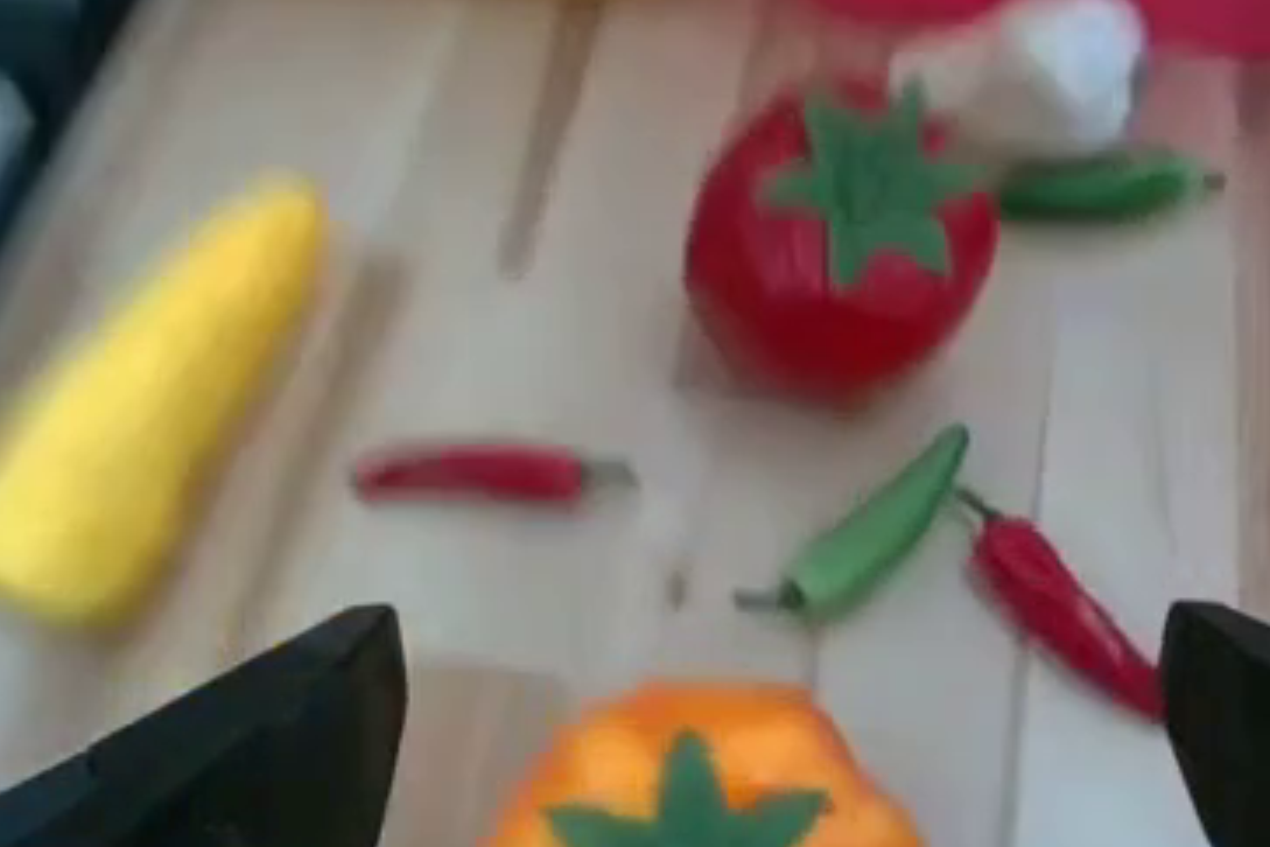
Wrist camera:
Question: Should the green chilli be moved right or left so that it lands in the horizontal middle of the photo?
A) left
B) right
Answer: A)

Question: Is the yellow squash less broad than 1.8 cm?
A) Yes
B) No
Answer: B)

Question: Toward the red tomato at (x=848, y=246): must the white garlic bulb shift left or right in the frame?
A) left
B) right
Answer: A)

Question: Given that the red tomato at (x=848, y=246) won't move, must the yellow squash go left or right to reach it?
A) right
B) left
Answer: A)

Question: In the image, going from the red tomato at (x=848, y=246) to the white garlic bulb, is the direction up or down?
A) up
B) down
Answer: A)

